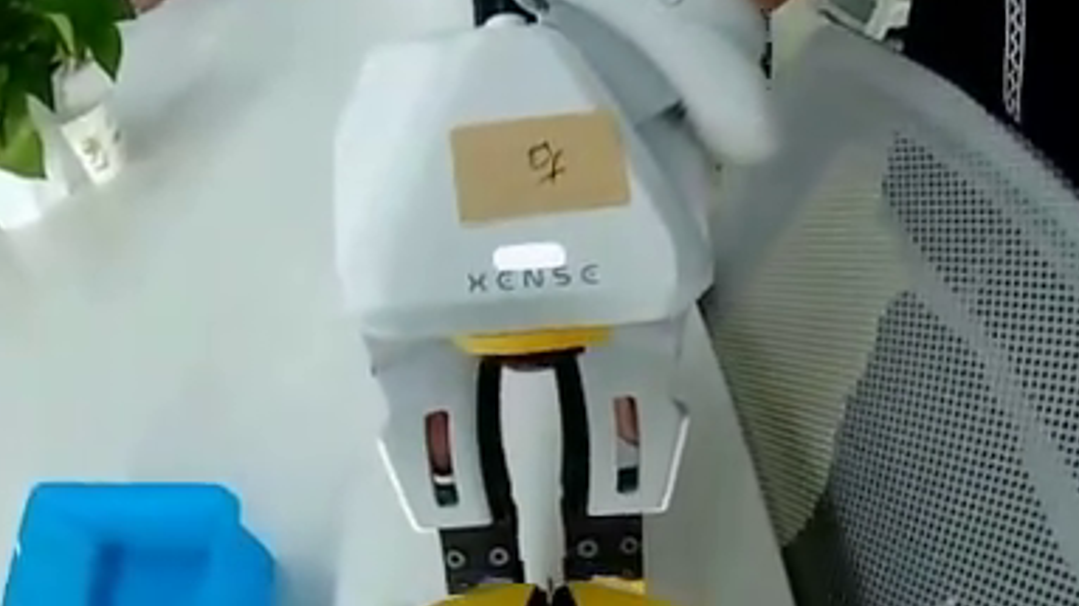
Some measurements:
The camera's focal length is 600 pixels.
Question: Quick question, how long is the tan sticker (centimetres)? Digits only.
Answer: 2.5

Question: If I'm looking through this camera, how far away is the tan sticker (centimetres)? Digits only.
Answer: 8.5

